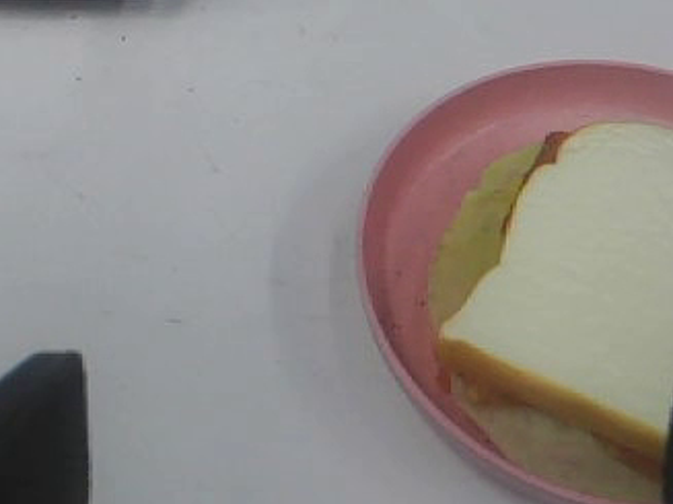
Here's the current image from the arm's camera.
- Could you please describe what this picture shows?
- The picture shows a sandwich made with white bread and a leafy green filling on a round pink plate, resting on a white surface with dark gripper parts visible at the edges.
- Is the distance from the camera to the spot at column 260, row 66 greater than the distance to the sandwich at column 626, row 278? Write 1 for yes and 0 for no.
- 1
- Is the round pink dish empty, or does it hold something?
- It holds something.
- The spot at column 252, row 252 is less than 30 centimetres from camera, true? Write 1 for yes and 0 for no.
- 0
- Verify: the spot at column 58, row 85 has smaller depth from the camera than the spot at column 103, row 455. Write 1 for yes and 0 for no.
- 0
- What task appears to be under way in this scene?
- Assembling or handling a sandwich.
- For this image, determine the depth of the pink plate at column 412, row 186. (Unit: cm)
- The pink plate at column 412, row 186 has a depth from the camera of 43.9 centimetres.
